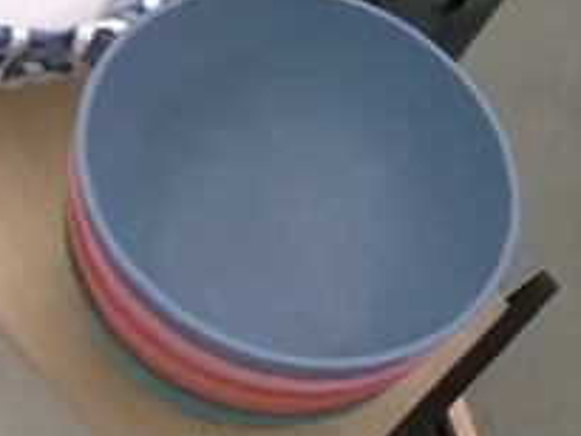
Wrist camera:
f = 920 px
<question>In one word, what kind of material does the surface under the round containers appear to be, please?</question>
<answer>Wood</answer>
<question>Which lies at the greater depth: the spot at (573, 213) or the spot at (219, 205)?</question>
<answer>The spot at (573, 213)</answer>
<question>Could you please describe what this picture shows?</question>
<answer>A stack of plain, round bowls in several colours sits on a light wooden-looking surface, with a blue-and-white patterned item partly visible at the top left and a dark bar at the lower right.</answer>
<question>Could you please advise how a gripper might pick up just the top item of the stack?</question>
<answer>Grip it by its exposed rim and lift it slowly straight up, so the ones beneath stay in place.</answer>
